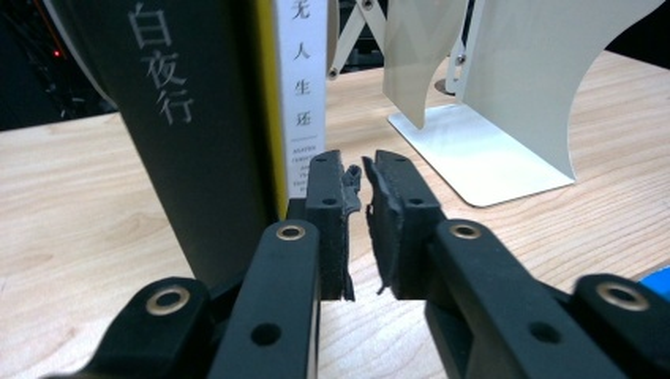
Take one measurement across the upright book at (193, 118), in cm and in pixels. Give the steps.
Real size ≈ 4.4 cm
Edge pixels: (135, 149), (256, 86)
Size in the image = sqrt((256 - 135)^2 + (149 - 86)^2) = 136 px
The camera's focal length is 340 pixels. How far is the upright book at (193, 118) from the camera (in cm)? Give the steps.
Distance = focal length * real size / size in the image = 340 * 4.4 / 136 = 11.0 cm
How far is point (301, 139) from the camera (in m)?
0.132
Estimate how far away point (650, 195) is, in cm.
23.2
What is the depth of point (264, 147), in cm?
13.0
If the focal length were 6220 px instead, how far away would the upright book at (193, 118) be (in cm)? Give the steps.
Distance = focal length * real size / size in the image = 6220 * 4.4 / 136 = 201.2 cm
